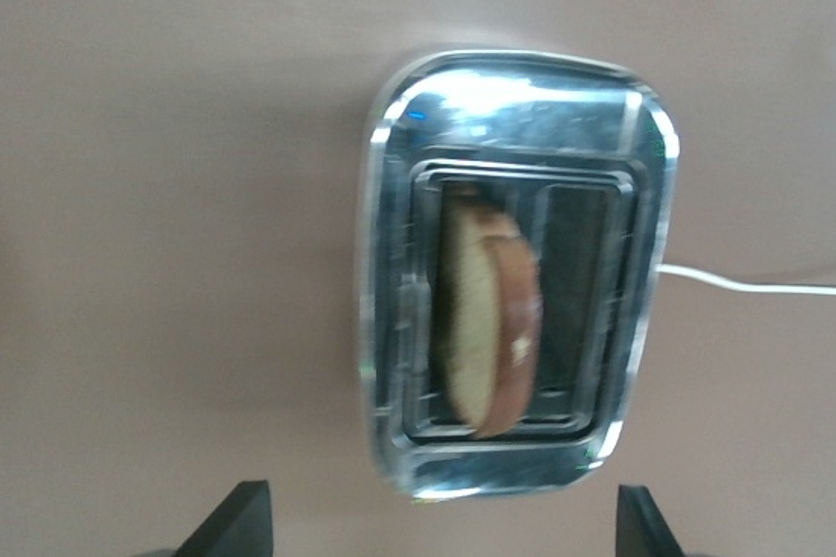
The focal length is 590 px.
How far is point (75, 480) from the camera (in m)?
0.501
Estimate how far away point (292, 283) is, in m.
0.468
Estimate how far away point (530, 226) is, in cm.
30.0
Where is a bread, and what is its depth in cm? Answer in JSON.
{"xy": [487, 267], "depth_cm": 25.9}
